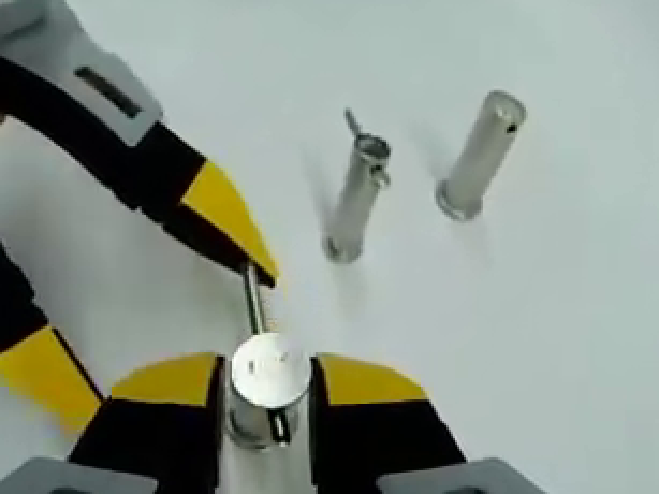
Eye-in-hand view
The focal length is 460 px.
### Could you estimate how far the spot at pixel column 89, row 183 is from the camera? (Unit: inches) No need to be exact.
~8 in

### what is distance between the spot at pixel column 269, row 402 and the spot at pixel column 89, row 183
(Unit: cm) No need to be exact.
~16 cm

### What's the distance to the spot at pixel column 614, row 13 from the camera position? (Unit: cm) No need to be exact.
~44 cm

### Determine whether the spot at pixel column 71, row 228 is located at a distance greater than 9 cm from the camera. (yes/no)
yes

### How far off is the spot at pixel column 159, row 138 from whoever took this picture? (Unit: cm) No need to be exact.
~14 cm

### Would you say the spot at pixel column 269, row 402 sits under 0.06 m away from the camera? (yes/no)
no

